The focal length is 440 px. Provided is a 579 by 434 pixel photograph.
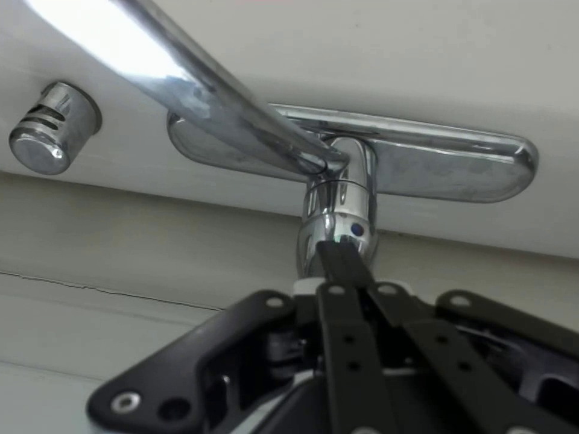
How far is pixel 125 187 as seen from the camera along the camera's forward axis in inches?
14.81

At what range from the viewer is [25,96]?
31.9 centimetres

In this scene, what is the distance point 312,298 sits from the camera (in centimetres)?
13.2

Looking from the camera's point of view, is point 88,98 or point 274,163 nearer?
point 274,163

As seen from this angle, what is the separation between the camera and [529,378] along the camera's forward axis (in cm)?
10.9

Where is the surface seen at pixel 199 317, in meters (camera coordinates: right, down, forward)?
(-0.074, 0.082, 0.356)

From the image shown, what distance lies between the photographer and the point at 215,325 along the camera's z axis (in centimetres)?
10.9

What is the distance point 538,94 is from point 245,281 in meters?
0.245

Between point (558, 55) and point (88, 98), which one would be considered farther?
point (88, 98)

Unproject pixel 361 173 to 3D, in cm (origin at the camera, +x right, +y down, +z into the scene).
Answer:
(4.5, -2.7, 28.1)

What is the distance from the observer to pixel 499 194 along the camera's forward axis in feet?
1.054

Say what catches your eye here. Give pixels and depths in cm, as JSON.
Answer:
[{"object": "small chrome stub", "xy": [55, 130], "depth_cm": 28.7}]

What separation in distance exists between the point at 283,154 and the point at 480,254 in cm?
23.8

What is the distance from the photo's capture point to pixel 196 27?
29.5cm

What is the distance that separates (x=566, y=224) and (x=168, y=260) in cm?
31.1

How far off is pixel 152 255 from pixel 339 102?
19.8 centimetres

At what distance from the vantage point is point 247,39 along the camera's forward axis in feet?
0.969

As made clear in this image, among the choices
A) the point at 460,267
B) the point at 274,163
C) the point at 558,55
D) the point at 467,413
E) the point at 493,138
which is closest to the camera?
the point at 467,413
